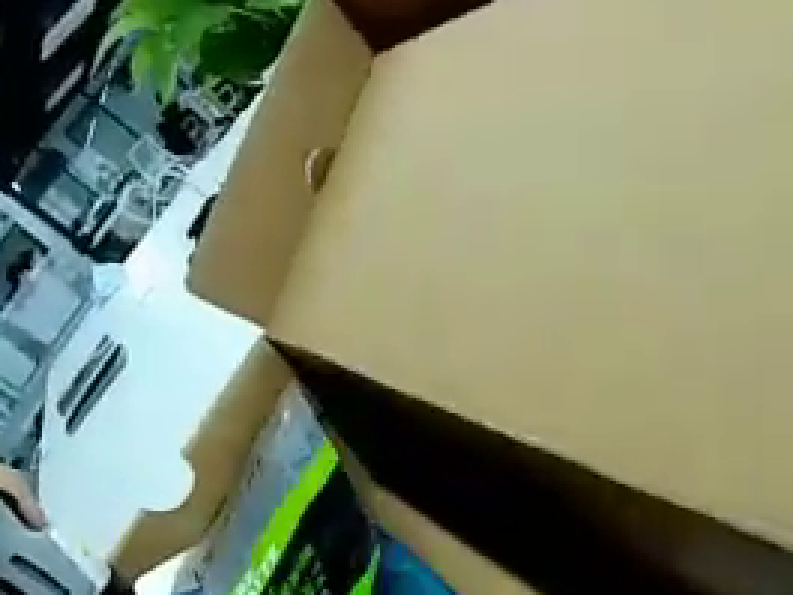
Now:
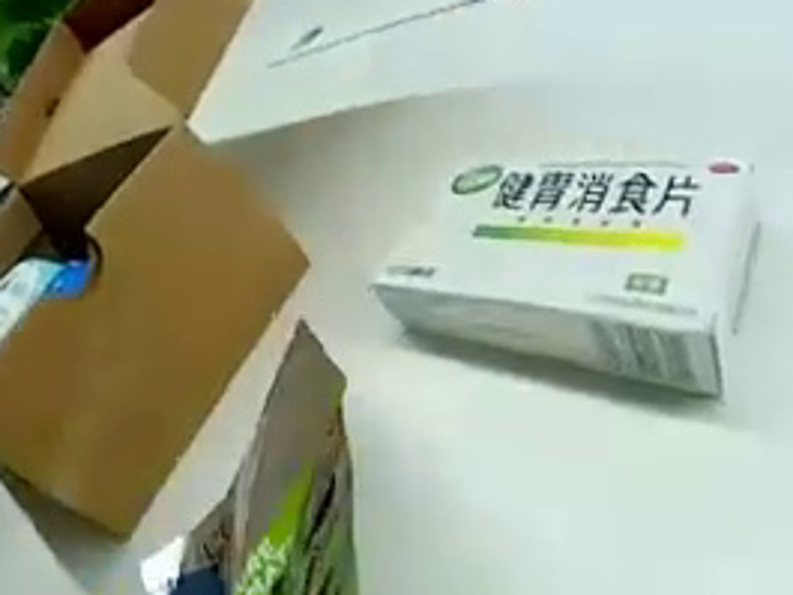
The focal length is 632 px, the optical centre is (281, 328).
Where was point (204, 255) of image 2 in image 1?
out of view
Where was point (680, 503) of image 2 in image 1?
out of view
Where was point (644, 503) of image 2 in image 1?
out of view
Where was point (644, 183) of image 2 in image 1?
out of view
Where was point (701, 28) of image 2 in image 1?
out of view
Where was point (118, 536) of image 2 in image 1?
out of view
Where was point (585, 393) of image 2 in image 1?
out of view
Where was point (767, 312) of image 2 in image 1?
out of view
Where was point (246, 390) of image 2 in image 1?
out of view
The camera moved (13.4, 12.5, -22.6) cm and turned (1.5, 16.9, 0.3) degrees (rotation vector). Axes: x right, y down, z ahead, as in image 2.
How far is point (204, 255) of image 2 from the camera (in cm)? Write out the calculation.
Same point in image 1: out of view, so can't triangulate
Depth ≈ 25.7 cm
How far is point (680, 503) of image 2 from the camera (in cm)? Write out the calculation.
Same point in image 1: out of view, so can't triangulate
Depth ≈ 12.5 cm
